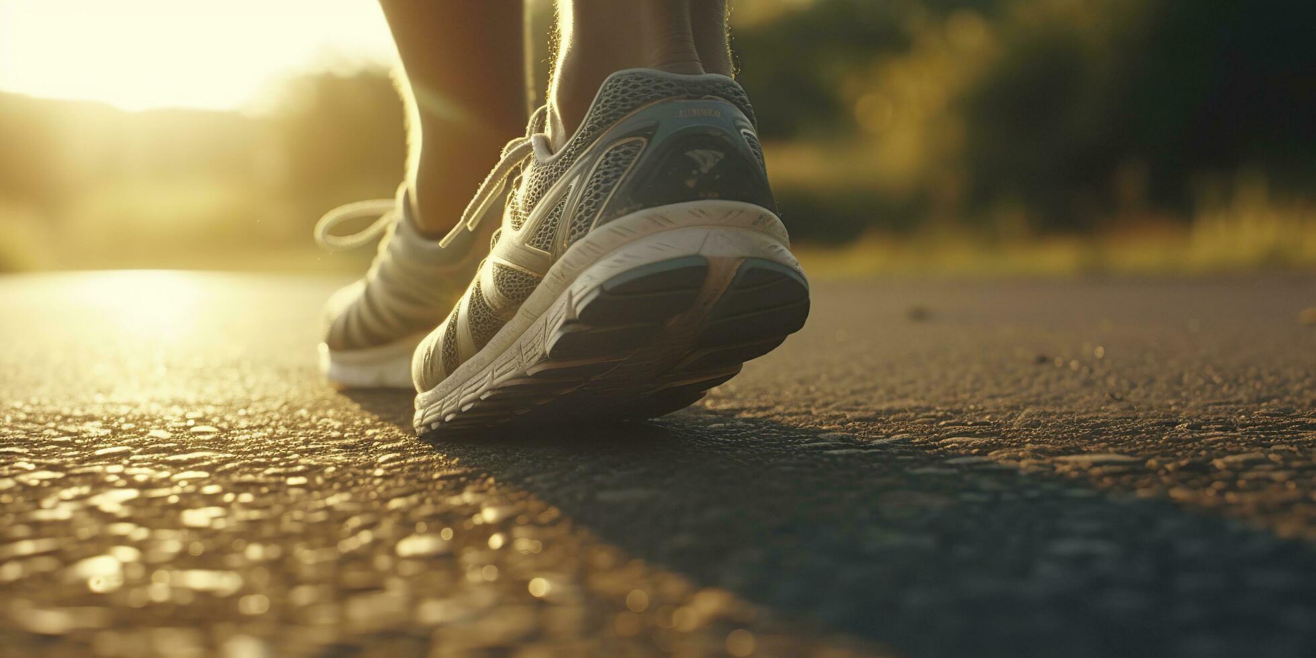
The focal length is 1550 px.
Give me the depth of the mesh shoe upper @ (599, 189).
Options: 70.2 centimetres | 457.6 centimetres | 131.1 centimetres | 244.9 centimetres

70.2 centimetres

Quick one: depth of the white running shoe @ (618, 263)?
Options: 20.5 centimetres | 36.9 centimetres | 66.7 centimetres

66.7 centimetres

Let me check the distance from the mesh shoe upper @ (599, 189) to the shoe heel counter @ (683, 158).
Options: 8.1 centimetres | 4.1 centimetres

4.1 centimetres

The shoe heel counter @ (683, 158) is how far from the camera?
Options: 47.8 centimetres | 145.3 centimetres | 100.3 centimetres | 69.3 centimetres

69.3 centimetres

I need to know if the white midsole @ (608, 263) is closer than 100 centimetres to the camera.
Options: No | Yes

Yes

